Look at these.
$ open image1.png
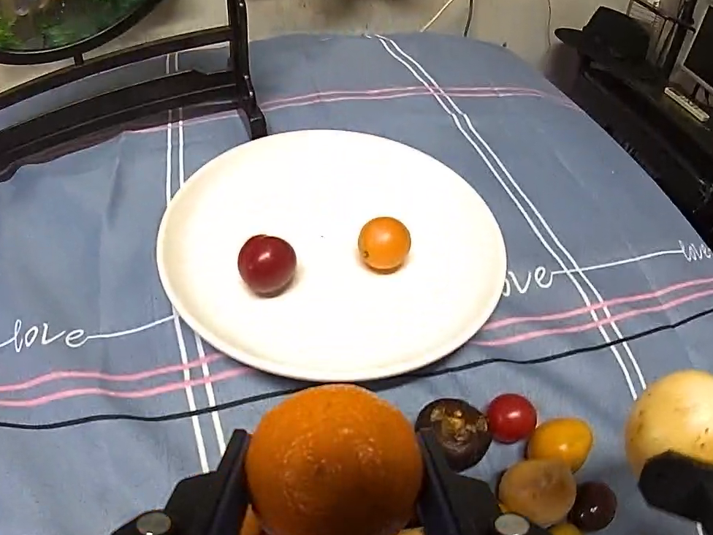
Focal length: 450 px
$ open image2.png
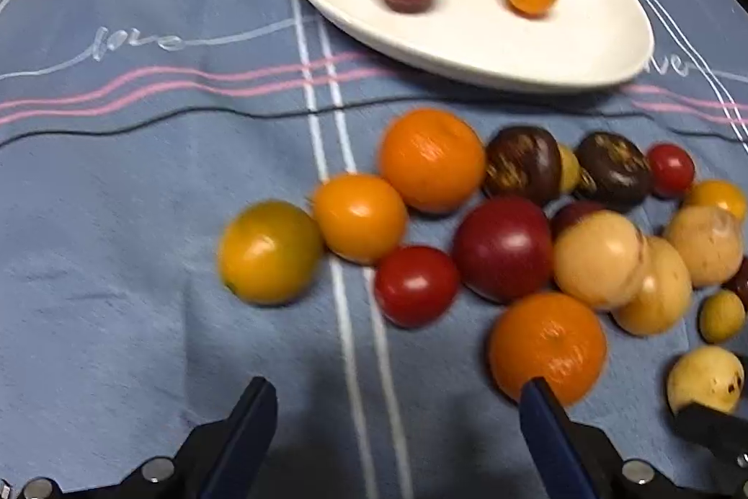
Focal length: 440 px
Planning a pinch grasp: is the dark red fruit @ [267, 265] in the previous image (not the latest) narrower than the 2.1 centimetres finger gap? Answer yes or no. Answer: No.
